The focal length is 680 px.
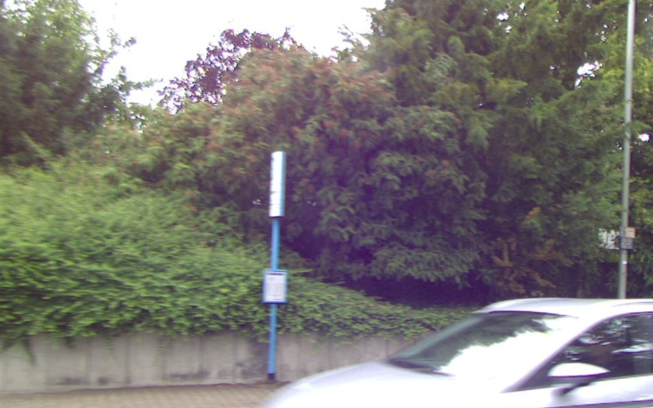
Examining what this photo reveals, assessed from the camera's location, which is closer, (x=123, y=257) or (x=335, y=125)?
(x=123, y=257)

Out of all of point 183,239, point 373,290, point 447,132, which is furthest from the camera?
point 373,290

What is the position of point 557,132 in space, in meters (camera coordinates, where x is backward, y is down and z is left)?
(-11.56, -1.16, -3.94)

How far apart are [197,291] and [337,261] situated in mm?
2529

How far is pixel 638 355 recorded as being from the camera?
424 centimetres

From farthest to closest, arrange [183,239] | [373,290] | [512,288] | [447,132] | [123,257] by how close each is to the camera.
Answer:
[512,288]
[373,290]
[447,132]
[183,239]
[123,257]

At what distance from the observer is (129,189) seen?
11087 millimetres

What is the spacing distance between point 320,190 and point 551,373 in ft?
22.7

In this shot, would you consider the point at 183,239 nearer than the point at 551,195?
Yes

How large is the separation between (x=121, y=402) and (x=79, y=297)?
5.77 feet

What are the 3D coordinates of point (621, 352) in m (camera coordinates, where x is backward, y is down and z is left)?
(-4.09, 0.89, -1.85)

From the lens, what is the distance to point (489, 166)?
12.2 m

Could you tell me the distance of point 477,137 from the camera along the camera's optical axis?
1037cm

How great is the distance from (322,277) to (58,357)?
4.71 metres

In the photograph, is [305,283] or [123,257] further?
[305,283]

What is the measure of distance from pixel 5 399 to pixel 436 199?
22.0 ft

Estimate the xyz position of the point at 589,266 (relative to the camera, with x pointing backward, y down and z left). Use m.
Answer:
(-14.44, 1.30, -5.73)

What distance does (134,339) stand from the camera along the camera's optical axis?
9411 millimetres

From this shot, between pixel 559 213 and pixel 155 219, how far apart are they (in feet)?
21.5

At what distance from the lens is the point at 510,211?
1215 cm

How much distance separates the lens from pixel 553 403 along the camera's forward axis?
371 centimetres

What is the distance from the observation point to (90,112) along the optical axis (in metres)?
14.4

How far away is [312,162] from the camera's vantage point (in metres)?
10.5
